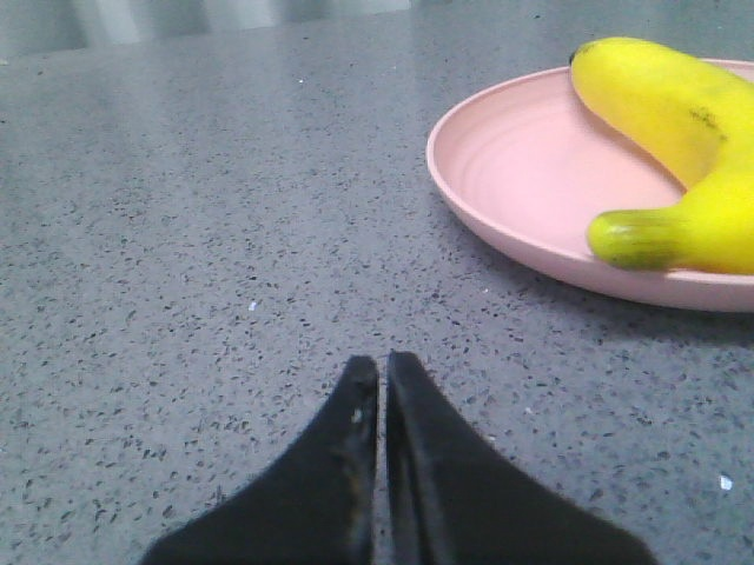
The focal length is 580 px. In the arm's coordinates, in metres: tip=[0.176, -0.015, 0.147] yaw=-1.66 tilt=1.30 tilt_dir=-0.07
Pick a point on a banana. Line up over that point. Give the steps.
Banana: pixel (678, 141)
Going straight down, the gripper lands at: (382, 536)
Error right in the image ≈ 0.120 m
Error up in the image ≈ 0.141 m
Image right, in the arm's axes = (cos(yaw), sin(yaw)) = (cos(-1.66), sin(-1.66)) = (-0.089, -0.996)
Image up, in the arm's axes = (-sin(yaw), cos(yaw)) = (0.996, -0.089)
Move = error right × image right + error up × image up = 0.120 × (-0.089, -0.996) + 0.141 × (0.996, -0.089) = (0.130, -0.132) m
Target = tip + move = (0.176, -0.015) + (0.130, -0.132) = (0.306, -0.147) m
Distance to move = √(0.130² + (-0.132)²) = 0.185 m
Already lined up (within 0.02 m)? 0.185 ≥ 0.02, so no
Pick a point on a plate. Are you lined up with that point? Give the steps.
Plate: pixel (518, 177)
Going straight down, the gripper lands at: (382, 536)
Error right in the image ≈ 0.067 m
Error up in the image ≈ 0.172 m
Image right, in the arm's axes = (cos(yaw), sin(yaw)) = (cos(-1.66), sin(-1.66)) = (-0.089, -0.996)
Image up, in the arm's axes = (-sin(yaw), cos(yaw)) = (0.996, -0.089)
Move = error right × image right + error up × image up = 0.067 × (-0.089, -0.996) + 0.172 × (0.996, -0.089) = (0.165, -0.082) m
Target = tip + move = (0.176, -0.015) + (0.165, -0.082) = (0.341, -0.097) m
Distance to move = √(0.165² + (-0.082)²) = 0.184 m
Lined up (within 0.02 m)? 0.184 ≥ 0.02, so no
